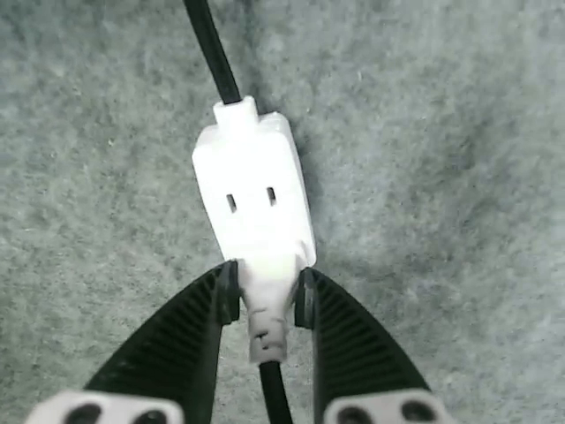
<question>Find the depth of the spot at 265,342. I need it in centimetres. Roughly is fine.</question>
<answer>11 centimetres</answer>
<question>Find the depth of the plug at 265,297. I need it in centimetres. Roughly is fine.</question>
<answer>12 centimetres</answer>
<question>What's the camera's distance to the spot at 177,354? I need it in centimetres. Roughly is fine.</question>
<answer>9 centimetres</answer>
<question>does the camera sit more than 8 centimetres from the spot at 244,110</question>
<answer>Yes</answer>
